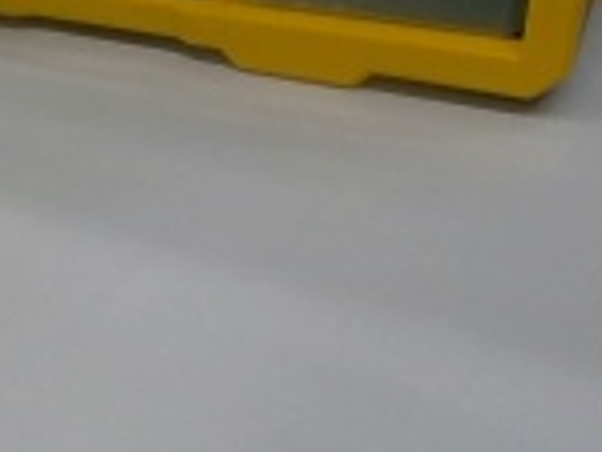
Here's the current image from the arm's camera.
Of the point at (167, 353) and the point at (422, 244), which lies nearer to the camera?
The point at (167, 353)
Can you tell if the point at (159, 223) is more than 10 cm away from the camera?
Yes
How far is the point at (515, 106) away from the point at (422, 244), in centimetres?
9.6 cm
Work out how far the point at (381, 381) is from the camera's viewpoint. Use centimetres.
23.0 cm
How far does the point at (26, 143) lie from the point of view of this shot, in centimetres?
32.1 cm
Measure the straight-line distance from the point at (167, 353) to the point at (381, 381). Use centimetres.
5.6 cm
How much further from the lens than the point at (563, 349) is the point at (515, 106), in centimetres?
10.4 cm
